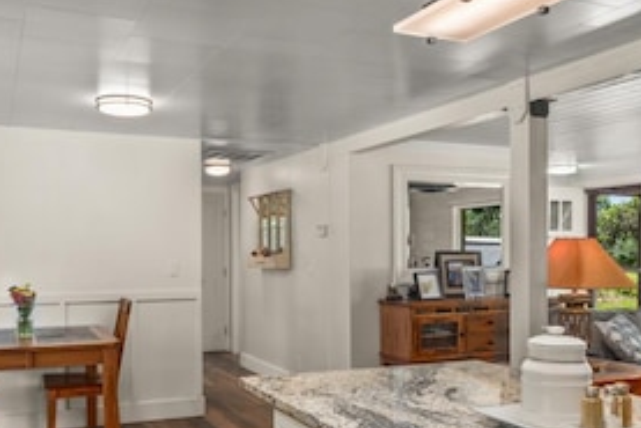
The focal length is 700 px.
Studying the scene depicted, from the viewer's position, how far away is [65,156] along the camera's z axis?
520 centimetres

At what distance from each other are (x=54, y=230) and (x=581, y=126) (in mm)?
4060

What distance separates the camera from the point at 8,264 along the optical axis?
5.01 meters

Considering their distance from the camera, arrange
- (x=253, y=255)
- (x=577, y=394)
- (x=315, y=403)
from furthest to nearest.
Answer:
(x=253, y=255) → (x=315, y=403) → (x=577, y=394)

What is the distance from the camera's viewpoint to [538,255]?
366 centimetres

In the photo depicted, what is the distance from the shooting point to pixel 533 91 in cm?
378

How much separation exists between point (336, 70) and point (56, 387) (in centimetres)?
262

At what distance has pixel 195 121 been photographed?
4935 millimetres

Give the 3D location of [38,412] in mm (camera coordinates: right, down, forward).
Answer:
(-2049, 1444, 4917)

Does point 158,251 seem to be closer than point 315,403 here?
No

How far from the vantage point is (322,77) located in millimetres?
3792

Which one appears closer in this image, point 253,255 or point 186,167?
point 186,167

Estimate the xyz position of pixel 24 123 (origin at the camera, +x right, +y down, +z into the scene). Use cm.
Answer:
(-211, -64, 495)

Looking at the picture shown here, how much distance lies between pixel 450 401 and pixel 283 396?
475mm

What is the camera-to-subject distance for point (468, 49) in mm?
3309

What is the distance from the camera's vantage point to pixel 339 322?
6102 mm

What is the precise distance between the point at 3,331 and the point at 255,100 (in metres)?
2.39

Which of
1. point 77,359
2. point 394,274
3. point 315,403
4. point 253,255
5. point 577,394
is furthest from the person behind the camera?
point 253,255

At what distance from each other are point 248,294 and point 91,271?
287 centimetres

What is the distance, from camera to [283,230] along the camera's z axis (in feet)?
23.0

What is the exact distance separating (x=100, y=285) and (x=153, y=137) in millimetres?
1217

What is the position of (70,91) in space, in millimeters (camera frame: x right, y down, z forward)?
(-1429, -693, 3981)

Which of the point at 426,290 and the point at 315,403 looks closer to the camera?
the point at 315,403
